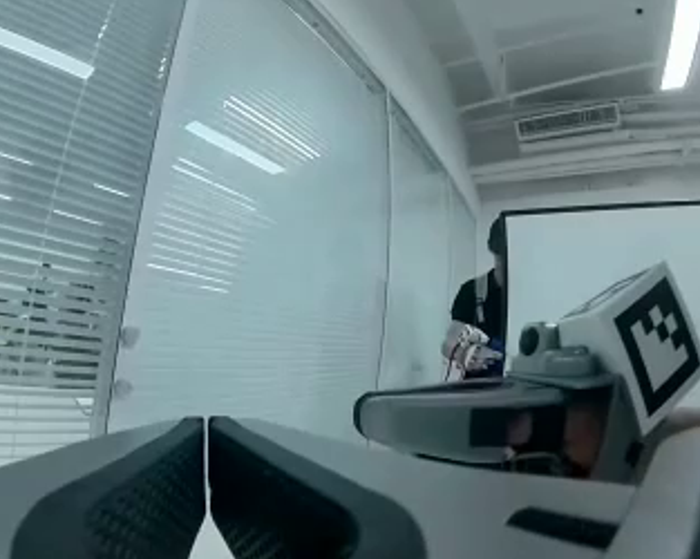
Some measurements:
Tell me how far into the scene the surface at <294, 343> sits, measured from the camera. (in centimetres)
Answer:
95 cm
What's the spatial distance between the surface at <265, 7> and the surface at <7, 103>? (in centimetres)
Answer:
86 cm
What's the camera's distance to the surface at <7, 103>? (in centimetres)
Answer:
30 cm
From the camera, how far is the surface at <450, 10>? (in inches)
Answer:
90 in
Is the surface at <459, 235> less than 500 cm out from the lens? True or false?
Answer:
True
